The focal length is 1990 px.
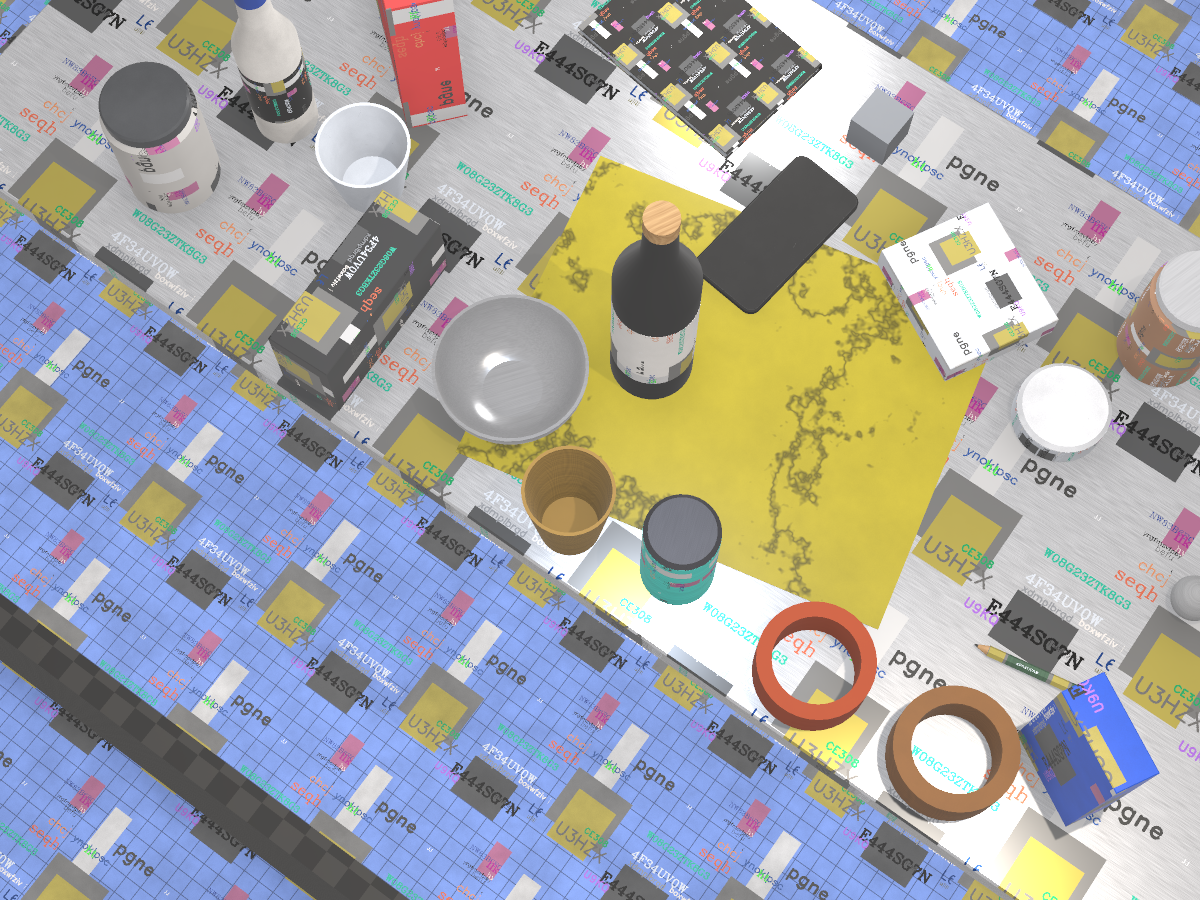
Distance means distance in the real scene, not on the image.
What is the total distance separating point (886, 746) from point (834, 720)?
0.188ft

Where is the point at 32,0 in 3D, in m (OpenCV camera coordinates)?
(-0.822, -0.651, 2.887)

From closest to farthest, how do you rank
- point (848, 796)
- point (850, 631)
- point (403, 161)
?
point (850, 631), point (403, 161), point (848, 796)

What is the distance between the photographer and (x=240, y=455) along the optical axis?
2.66 meters

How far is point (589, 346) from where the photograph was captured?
1.83 meters

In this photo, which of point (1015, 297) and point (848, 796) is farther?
point (848, 796)

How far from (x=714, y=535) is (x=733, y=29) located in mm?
556

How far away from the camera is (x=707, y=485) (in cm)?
178.8

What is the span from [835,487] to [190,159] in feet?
2.14

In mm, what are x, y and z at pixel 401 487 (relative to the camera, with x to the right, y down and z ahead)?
(-264, 50, 2648)

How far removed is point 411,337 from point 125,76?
342mm

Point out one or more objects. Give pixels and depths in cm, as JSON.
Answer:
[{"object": "jar", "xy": [159, 137], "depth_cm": 174.2}, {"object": "box", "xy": [1086, 749], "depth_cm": 155.1}]

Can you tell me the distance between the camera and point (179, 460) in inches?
104.70

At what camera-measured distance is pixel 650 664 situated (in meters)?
2.57

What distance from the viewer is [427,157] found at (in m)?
1.90

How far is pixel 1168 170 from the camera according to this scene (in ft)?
9.20

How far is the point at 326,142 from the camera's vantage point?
183.0 cm
